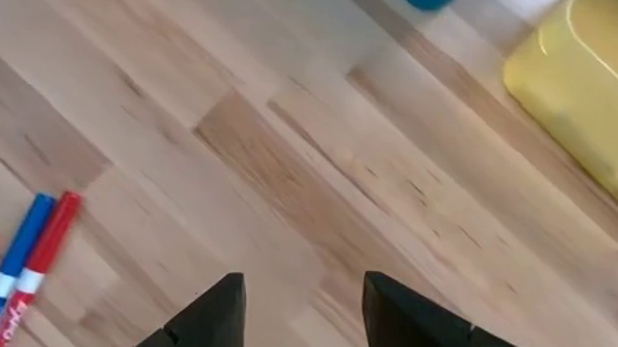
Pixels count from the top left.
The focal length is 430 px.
Teleop question: on the wrist feed, do I drive up or down to aim at the blue marker seen at x=1, y=288?
=> down
Looking at the image, how far left or right of the fingertips is the red marker seen at x=42, y=259, in cm?
=> left: 13.4 centimeters
right of the claw: the blue marker seen at x=1, y=288?
=> no
